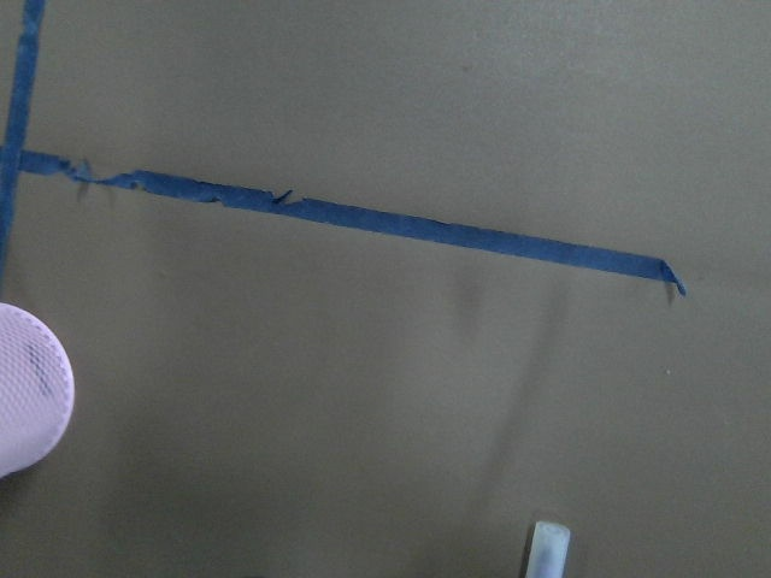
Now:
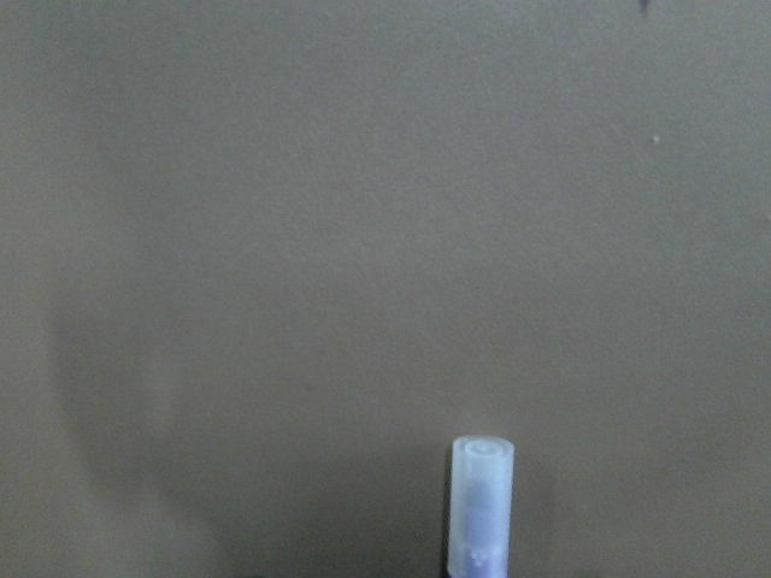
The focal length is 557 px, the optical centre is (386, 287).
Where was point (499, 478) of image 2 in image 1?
[560, 548]
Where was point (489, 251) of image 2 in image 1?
[569, 418]
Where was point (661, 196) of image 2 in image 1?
[667, 402]
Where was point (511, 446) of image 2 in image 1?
[567, 530]
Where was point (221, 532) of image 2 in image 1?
[389, 558]
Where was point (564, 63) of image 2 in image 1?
[623, 323]
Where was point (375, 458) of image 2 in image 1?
[487, 526]
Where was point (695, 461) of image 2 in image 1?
[669, 553]
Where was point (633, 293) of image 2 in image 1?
[645, 452]
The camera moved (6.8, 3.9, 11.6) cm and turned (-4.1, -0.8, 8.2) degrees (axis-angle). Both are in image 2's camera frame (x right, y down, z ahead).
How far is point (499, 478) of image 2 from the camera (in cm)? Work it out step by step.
In image 1: (560, 548)
Lens distortion: small
Corrected for the turn = (560, 548) rotated by (4.1, 0.8, -8.2) degrees = (595, 475)
Shift in x = 595 - 499 = 96 px
Pixels from centre = 595 - 386 = 209 px
Depth = (focal length * move right - pixels from centre * move ahead) / shift = (557 * 6.8 - 209 * 11.6) / 96 = (3787.6 - 2424.4) / 96 = 1363.2 / 96 = 14.2 cm
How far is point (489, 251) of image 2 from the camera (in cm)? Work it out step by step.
In image 1: (569, 418)
Lens distortion: small
Corrected for the turn = (569, 418) rotated by (4.1, 0.8, -8.2) degrees = (589, 350)
Shift in x = 589 - 489 = 100 px
Pixels from centre = 589 - 386 = 203 px
Depth = (focal length * move right - pixels from centre * move ahead) / shift = (557 * 6.8 - 203 * 11.6) / 100 = (3787.6 - 2354.8) / 100 = 1432.8 / 100 = 14.3 cm
